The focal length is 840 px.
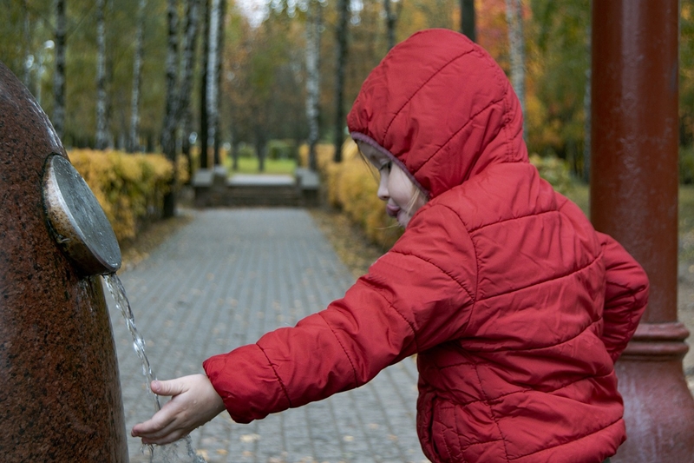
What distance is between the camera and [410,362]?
22.5 feet

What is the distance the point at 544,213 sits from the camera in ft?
6.64

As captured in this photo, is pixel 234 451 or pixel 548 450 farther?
pixel 234 451

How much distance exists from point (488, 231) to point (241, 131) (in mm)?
51381

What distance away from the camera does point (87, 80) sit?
3522 cm

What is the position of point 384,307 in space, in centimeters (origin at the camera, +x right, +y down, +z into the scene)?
(8, 16, 182)

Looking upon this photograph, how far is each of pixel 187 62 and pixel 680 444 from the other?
695 inches

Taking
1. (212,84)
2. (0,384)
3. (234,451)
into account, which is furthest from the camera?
(212,84)

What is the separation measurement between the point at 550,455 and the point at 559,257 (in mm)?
461

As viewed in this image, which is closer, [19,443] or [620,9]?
[19,443]

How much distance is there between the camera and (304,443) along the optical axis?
4.78m

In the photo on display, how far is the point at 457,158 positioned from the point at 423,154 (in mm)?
87

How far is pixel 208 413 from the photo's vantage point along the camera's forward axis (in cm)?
183

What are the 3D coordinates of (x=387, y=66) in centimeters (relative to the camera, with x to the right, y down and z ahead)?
(10, -42, 212)

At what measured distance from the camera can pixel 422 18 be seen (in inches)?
1613

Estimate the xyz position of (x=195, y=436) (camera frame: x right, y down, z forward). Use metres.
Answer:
(-0.88, 1.20, 4.91)

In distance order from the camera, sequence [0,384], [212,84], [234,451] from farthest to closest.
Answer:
[212,84], [234,451], [0,384]

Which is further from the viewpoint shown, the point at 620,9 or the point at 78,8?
the point at 78,8

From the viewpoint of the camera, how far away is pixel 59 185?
205 centimetres

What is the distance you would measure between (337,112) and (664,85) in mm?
19743

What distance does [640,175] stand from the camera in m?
3.38

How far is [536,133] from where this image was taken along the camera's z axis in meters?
38.3

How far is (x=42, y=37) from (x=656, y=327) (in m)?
34.1
